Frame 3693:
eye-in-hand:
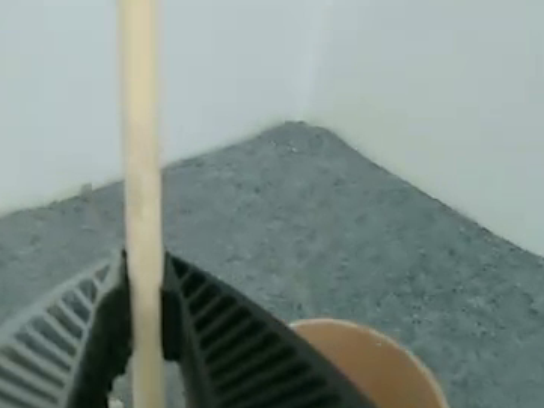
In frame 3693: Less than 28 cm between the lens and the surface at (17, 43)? No
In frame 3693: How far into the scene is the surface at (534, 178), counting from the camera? 64.9 cm
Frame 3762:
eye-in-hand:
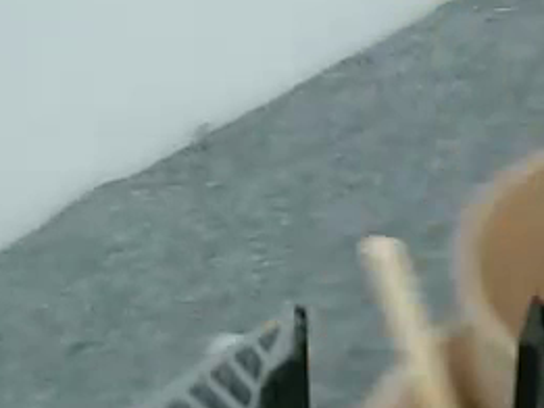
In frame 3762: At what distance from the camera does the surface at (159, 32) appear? 55.7 cm
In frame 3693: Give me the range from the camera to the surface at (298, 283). 50.7 cm
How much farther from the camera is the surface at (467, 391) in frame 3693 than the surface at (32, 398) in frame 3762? 6.9 cm
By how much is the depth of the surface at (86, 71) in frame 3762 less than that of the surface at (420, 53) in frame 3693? 13.2 cm
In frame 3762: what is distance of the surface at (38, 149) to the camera 54.0 cm
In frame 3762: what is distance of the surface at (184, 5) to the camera 55.9 cm
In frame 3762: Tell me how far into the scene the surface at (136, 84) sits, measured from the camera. 56.3 cm
